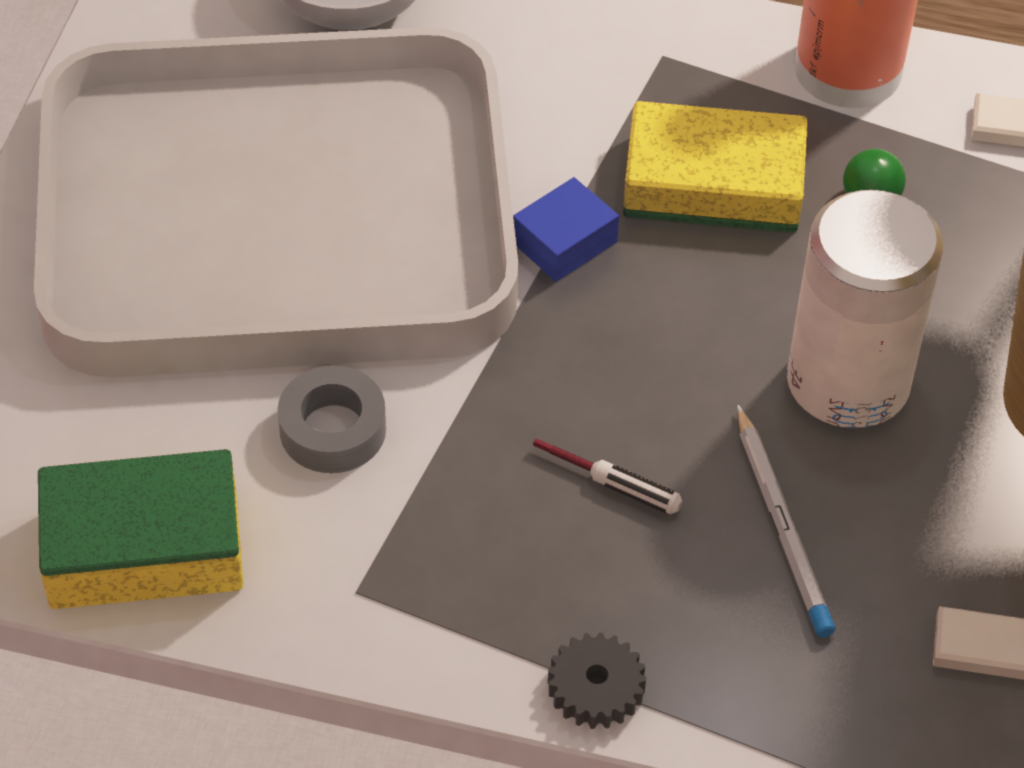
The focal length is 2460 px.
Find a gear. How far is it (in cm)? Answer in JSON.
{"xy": [590, 695], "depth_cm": 118.8}
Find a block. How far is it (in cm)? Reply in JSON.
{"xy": [565, 229], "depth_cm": 135.2}
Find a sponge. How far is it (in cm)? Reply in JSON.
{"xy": [715, 166], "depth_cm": 137.2}
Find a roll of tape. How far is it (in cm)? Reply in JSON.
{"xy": [332, 393], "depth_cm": 129.9}
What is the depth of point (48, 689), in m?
2.118
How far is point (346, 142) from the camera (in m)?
1.417
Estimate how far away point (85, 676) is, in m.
2.126
